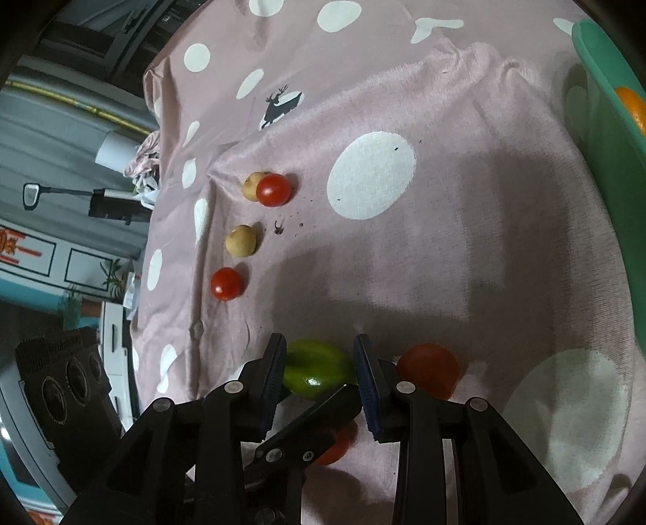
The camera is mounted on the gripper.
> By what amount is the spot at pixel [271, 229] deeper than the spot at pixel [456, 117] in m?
0.085 m, approximately.
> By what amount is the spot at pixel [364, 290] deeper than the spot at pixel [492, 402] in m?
0.056 m, approximately.
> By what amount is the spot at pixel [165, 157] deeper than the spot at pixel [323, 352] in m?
0.352 m, approximately.
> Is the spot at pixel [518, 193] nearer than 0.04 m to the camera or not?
nope
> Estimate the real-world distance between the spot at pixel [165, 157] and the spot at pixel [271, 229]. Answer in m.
Roughly 0.502 m.
